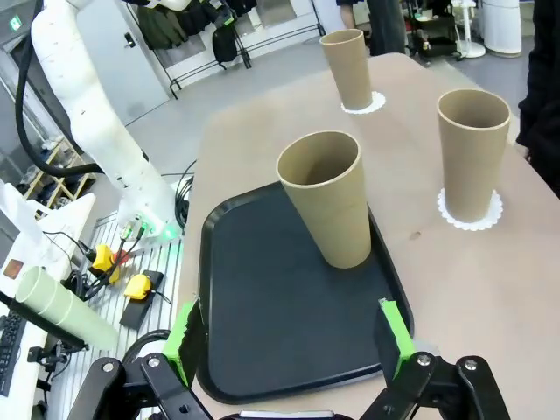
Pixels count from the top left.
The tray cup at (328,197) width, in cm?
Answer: About 7.3 cm
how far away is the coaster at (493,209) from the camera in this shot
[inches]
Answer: About 14.5 in
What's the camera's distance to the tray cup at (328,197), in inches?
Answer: About 11.2 in
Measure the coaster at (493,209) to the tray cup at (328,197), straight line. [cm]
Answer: About 26.2 cm
